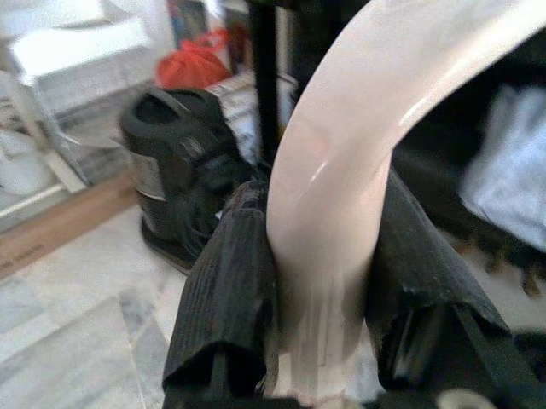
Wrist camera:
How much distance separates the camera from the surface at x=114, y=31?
906 mm
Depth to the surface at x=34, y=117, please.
1103 mm
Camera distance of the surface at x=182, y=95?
840 mm
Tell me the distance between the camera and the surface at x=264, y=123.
958 mm
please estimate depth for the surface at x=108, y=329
806 mm
